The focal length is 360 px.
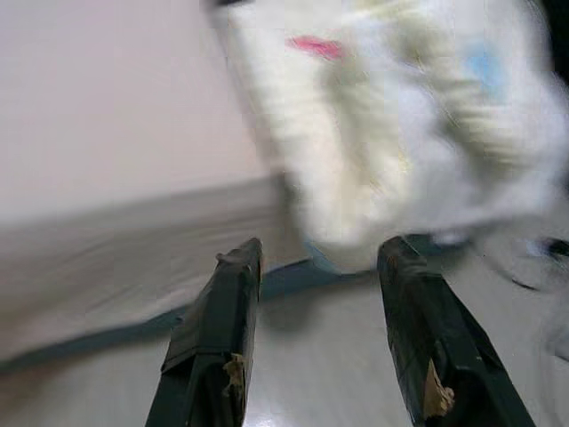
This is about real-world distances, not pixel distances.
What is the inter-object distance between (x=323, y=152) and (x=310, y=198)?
6.0cm

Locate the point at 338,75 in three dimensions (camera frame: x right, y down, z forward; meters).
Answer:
(0.074, -0.184, 0.495)

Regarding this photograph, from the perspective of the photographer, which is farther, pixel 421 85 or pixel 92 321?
pixel 92 321

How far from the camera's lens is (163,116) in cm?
48.7

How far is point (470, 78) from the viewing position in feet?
1.687

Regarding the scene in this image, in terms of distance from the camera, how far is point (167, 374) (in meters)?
0.065

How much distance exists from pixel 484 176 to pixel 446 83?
0.175m

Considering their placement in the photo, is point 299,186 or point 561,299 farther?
point 561,299

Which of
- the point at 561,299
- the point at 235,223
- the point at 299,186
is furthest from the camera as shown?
the point at 561,299

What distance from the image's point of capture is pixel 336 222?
1.312ft

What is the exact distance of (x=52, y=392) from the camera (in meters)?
0.733

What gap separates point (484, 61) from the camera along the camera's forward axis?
54.8 centimetres

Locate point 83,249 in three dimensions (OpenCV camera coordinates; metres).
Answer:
(-0.256, 0.052, 0.455)

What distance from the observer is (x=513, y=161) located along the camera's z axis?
538mm

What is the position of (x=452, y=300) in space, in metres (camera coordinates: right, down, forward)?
(0.034, 0.019, 0.073)

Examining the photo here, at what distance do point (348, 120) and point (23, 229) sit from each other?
1.319 ft

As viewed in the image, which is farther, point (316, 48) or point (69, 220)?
point (316, 48)

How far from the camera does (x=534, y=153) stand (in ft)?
1.813

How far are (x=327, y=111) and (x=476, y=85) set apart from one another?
0.240 m

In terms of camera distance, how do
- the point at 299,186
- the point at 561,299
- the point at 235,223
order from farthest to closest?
the point at 561,299
the point at 235,223
the point at 299,186

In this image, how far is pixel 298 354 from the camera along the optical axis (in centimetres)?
77.4

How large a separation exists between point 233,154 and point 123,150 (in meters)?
0.137

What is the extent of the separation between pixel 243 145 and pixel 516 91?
0.430 meters
